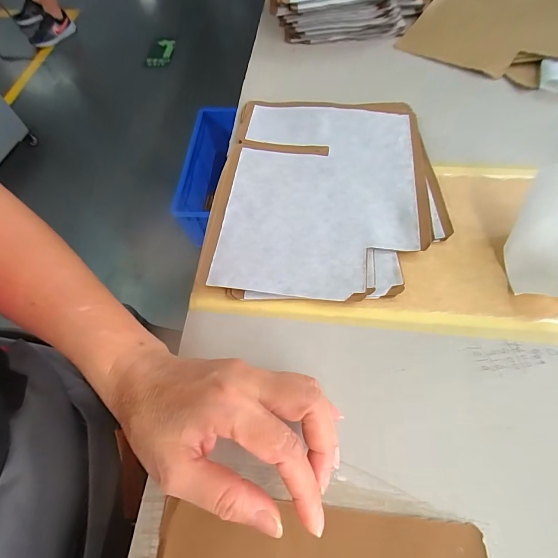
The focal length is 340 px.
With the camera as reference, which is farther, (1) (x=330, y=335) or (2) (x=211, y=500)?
(1) (x=330, y=335)

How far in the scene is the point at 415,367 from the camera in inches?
9.80

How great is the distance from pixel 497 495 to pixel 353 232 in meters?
0.21

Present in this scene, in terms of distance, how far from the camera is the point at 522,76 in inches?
15.52

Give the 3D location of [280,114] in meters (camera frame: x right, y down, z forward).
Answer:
(0.002, -0.186, 0.384)

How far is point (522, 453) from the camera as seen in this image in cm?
22.0

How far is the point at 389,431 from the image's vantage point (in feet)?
0.75

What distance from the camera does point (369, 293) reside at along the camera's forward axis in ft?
0.90

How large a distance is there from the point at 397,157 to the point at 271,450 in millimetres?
296

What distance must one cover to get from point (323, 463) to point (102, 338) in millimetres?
156

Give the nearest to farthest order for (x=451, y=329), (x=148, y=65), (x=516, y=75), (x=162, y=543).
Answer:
(x=162, y=543) < (x=451, y=329) < (x=516, y=75) < (x=148, y=65)

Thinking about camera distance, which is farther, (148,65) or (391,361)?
(148,65)

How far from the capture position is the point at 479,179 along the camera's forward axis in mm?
331

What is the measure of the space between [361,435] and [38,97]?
262.6 cm

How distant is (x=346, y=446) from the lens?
0.739ft

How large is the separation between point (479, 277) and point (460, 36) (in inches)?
14.89

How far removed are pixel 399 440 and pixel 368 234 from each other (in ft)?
0.54

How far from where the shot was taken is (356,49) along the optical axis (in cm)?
45.1

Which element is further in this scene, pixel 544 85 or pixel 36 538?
pixel 544 85

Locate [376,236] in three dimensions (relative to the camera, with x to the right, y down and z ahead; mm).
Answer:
(85, -37, 297)

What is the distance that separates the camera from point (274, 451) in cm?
17.0

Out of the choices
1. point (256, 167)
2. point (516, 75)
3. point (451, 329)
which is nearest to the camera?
point (451, 329)

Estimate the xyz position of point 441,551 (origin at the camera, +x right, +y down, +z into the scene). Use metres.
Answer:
(0.094, 0.158, 0.196)
